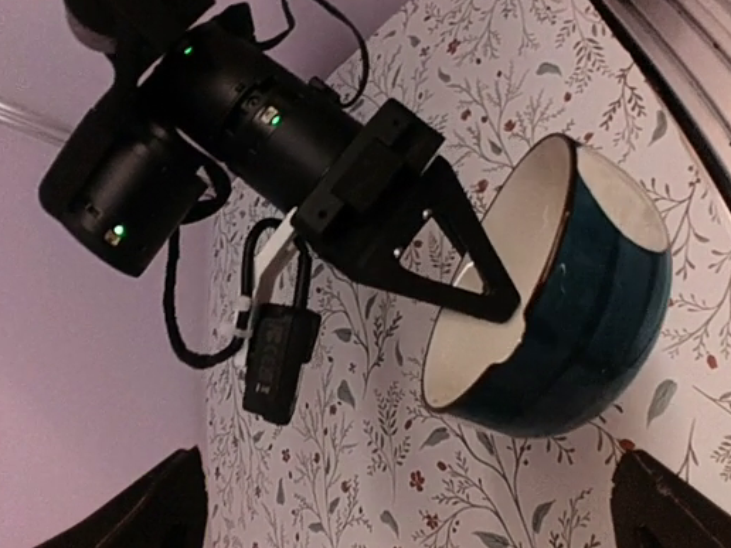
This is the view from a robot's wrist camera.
[request] Which half of a non-mirrored copy of this photo contains the blue mug, left or right?
[reply] right
[request] What sign is the blue mug's horizontal offset from centre if rightward counts as positive, positive or negative?
[reply] positive
